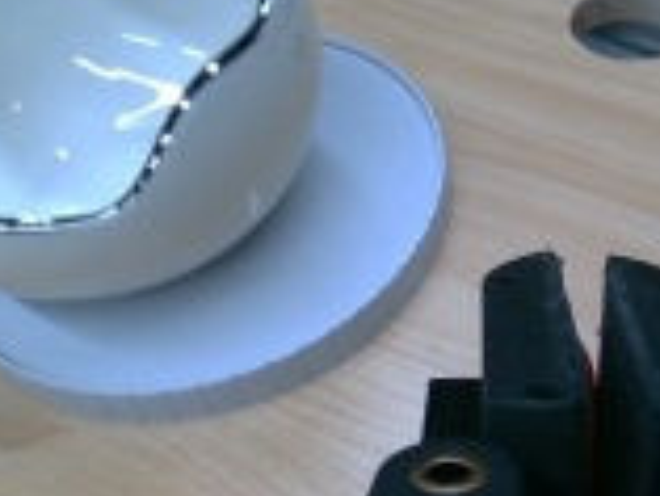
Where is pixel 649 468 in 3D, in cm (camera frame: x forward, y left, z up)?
(7.4, -2.7, -1.9)

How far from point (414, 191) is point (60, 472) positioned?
0.441 ft

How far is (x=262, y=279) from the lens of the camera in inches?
11.32

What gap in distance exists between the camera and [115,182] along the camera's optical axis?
311 mm

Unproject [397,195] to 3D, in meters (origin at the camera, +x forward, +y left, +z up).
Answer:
(0.301, -0.023, 0.017)

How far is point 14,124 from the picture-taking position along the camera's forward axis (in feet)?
1.017

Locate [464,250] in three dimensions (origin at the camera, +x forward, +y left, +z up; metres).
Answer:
(0.299, -0.045, -0.001)

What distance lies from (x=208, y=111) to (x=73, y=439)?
11.0cm

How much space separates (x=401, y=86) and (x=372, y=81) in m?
0.011

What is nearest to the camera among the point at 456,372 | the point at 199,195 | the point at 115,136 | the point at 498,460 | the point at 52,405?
the point at 498,460

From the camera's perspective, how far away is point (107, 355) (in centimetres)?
28.1

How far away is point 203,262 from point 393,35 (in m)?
0.154

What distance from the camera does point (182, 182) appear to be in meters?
0.240

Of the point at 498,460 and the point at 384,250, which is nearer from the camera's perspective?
the point at 498,460

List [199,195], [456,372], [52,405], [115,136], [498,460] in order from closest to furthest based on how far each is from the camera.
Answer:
[498,460] < [199,195] < [456,372] < [52,405] < [115,136]

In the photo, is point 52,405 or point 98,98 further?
point 98,98

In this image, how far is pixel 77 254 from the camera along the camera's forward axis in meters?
0.247

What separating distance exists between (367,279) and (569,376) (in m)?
0.198

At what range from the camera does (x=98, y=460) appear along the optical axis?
27.5 cm

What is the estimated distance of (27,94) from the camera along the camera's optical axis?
314mm

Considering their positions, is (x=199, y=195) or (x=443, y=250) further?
(x=443, y=250)

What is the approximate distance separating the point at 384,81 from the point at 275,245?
83mm

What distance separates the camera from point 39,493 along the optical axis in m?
0.271
